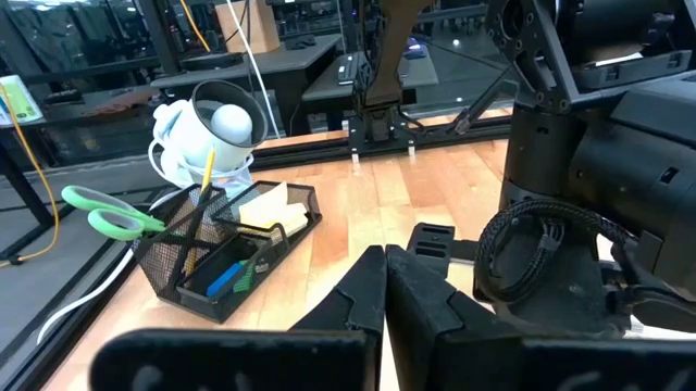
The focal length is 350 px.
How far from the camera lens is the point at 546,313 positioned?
200mm

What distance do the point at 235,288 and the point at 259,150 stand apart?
426 millimetres

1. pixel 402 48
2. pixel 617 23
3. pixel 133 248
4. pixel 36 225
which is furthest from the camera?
pixel 36 225

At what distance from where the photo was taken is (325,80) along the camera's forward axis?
100.6cm

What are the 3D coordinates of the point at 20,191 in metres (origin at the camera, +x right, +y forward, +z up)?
(-2.151, 2.265, 0.048)

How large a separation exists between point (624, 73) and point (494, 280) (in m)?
0.134

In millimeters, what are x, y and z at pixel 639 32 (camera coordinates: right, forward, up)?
(140, 169, 81)

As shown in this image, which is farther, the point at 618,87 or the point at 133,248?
the point at 133,248

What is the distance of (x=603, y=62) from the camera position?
0.175 m

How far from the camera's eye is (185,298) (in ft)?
1.199

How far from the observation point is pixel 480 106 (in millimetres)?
640

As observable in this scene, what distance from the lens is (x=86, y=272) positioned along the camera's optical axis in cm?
186.7

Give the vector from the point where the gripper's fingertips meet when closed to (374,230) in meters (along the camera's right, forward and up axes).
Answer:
(0.021, 0.360, -0.023)

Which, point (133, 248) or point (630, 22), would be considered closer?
point (630, 22)

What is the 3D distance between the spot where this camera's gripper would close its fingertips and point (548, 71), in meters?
0.137

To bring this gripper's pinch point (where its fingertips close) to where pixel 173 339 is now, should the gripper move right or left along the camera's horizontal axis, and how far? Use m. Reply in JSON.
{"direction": "left", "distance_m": 0.028}

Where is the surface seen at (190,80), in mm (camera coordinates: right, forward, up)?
(-436, 952, 322)

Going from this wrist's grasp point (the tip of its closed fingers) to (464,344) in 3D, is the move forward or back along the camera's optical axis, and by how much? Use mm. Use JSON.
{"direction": "back", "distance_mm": 61}

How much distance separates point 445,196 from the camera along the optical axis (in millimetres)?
520

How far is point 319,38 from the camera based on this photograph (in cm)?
130.1

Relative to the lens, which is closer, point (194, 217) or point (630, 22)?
point (630, 22)

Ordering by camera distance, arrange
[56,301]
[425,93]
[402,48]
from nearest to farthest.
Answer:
1. [402,48]
2. [425,93]
3. [56,301]

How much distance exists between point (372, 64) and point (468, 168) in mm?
229

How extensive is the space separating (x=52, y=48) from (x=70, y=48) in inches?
4.97

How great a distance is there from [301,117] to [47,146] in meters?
3.326

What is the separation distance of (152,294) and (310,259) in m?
0.190

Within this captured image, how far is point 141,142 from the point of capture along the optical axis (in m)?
3.156
